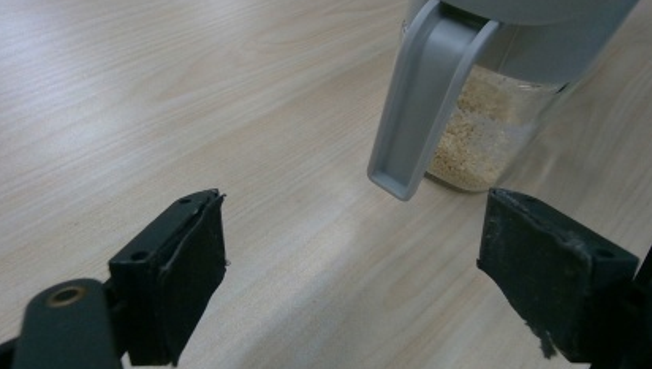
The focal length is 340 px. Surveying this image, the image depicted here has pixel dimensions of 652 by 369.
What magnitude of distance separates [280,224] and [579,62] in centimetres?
13.1

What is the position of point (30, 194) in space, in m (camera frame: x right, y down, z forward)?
(-0.139, 0.005, 0.161)

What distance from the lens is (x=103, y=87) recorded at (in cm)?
21.1

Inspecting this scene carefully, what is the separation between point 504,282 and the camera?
88 mm

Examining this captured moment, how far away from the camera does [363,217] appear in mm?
164

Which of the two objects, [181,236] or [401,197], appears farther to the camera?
[401,197]

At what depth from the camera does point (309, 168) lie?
0.593ft

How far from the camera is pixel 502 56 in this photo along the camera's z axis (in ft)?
0.379

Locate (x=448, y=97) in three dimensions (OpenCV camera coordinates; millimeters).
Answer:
(39, -28, 108)

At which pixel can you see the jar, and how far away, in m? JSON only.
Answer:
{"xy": [485, 135], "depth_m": 0.146}

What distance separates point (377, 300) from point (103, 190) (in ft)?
0.451

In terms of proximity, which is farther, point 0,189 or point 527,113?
point 0,189

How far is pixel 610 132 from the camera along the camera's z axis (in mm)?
212

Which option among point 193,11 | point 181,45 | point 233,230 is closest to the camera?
point 233,230

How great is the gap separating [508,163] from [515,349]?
0.081 meters

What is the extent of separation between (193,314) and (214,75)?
0.606 feet

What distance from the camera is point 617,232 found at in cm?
16.6

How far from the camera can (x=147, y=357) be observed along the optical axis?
6.7 cm
